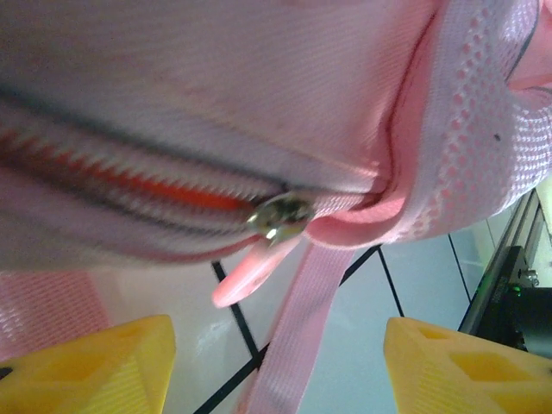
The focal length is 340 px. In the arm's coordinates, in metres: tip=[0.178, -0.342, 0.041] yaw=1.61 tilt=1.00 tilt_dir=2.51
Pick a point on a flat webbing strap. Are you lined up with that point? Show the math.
Flat webbing strap: at (302, 328)
Spot straight below the gripper: (215, 326)
Offset right in the picture: about 0.043 m
Offset up in the picture: about -0.003 m
Picture right, in the arm's axes = (cos(yaw), sin(yaw)) = (cos(1.61), sin(1.61)) = (-0.039, 0.999)
Picture up, in the arm's axes = (-sin(yaw), cos(yaw)) = (-0.999, -0.039)
Move = offset right * picture right + offset up * picture up = 0.043 * (-0.039, 0.999) + (-0.003) * (-0.999, -0.039) = (0.001, 0.043) m
Target = tip + move = (0.178, -0.342) + (0.001, 0.043) = (0.179, -0.299) m
Distance to move = sqrt(0.001^2 + 0.043^2) = 0.043 m
Lined up (within 0.02 m)? 0.043 >= 0.02, so no
